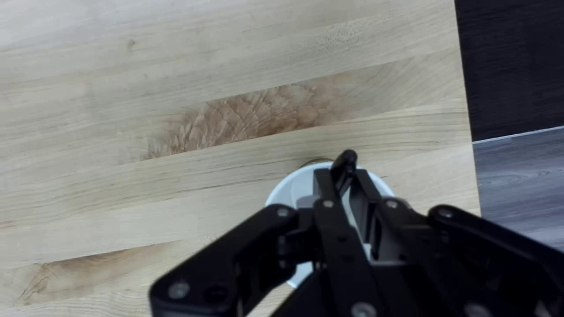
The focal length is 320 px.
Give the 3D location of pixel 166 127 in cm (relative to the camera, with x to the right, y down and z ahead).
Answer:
(-11.2, -3.0, 30.9)

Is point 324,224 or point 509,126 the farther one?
point 509,126

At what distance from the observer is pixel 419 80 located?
11.34 inches

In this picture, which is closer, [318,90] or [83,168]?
[318,90]

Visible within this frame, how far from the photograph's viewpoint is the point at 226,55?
296 millimetres

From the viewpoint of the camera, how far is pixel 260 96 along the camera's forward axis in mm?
299

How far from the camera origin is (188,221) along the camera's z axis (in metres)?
0.322

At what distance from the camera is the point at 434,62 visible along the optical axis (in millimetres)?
285

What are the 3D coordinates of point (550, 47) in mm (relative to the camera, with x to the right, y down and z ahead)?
(894, -377, 1085)

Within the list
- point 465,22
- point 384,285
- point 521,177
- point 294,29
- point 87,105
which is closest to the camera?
point 384,285

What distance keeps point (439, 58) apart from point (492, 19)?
3.444 feet

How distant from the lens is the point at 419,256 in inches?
3.59

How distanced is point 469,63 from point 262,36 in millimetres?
1071

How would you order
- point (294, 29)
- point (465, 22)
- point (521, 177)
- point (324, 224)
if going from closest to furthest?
point (324, 224)
point (294, 29)
point (465, 22)
point (521, 177)

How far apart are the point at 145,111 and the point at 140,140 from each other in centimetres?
2.9

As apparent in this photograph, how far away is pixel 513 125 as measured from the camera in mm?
1131

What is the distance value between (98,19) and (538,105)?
133.1 centimetres

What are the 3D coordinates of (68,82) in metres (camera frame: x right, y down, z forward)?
(-0.206, -0.074, 0.309)

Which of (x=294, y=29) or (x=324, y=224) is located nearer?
(x=324, y=224)

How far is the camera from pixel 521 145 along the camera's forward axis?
1.148 meters

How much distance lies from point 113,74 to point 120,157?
79 mm

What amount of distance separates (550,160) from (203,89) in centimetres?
133.3

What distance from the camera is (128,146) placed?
12.38 inches
